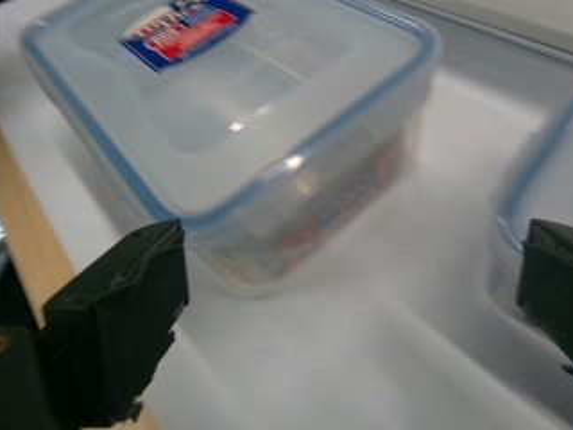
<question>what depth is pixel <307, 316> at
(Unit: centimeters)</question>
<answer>16.5 centimeters</answer>
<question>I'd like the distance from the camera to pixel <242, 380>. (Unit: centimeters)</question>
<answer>15.7 centimeters</answer>
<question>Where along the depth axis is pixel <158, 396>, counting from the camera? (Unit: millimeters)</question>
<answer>162 millimeters</answer>
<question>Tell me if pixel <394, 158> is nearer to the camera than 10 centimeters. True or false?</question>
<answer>false</answer>
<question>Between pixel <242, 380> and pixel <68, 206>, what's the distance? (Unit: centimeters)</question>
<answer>15.0 centimeters</answer>
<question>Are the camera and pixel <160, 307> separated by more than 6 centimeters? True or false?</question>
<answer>true</answer>
